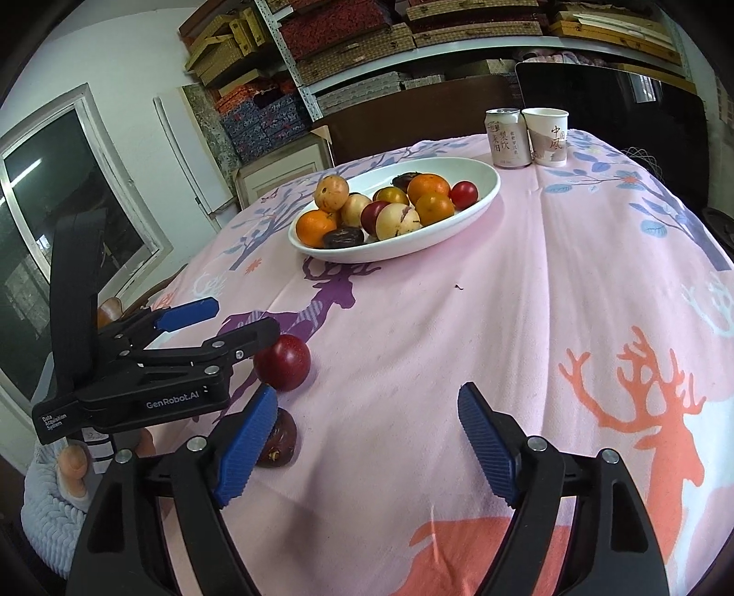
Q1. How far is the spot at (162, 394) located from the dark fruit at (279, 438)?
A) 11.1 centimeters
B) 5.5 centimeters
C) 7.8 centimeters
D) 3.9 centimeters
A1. C) 7.8 centimeters

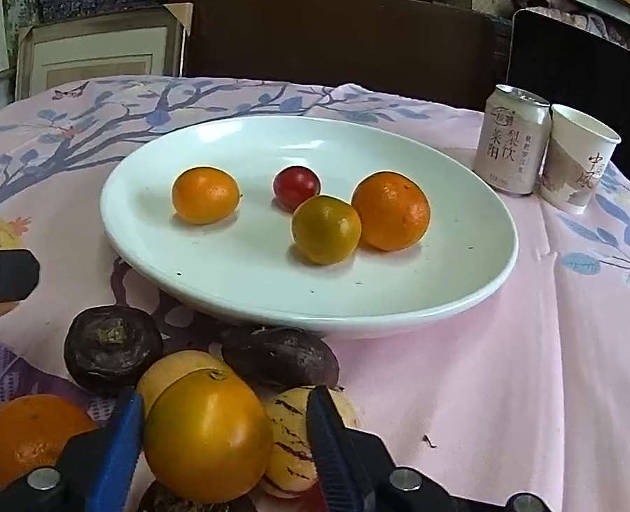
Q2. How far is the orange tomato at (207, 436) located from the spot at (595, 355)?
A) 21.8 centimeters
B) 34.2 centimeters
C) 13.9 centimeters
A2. A) 21.8 centimeters

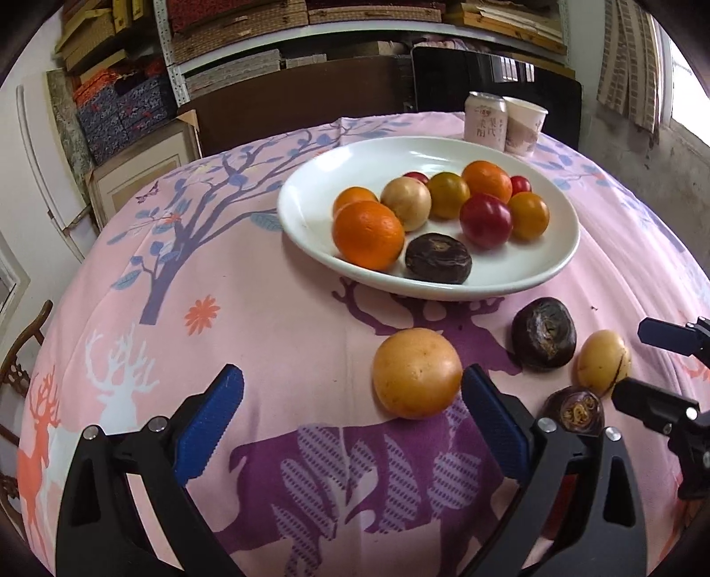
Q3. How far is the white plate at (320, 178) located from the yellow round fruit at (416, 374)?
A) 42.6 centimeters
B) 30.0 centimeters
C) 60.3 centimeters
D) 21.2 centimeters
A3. D) 21.2 centimeters

